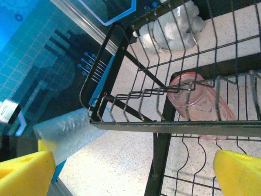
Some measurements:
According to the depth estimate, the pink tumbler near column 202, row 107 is 0.245 metres from the camera.
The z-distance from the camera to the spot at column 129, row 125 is 0.169 metres.
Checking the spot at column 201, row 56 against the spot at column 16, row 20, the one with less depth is the spot at column 201, row 56.
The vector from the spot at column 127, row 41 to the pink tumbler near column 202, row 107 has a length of 0.171 metres.
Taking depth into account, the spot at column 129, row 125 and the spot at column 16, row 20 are 0.716 metres apart.
